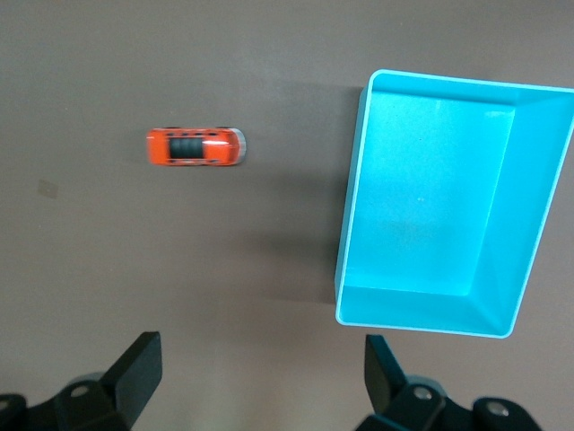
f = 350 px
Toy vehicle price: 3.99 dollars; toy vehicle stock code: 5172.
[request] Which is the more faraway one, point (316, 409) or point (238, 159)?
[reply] point (316, 409)
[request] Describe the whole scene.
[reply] A small orange toy vehicle with a dark roof panel sits on a plain grey-brown surface, to the left of an empty bright blue rectangular bin. Two black gripper fingers reach in from the bottom edge of the view.
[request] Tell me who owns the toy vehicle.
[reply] Can't tell from the photo.
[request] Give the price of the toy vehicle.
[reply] 3.99 dollars
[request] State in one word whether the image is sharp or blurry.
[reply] Sharp
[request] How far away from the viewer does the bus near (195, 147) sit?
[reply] approximately 432 mm
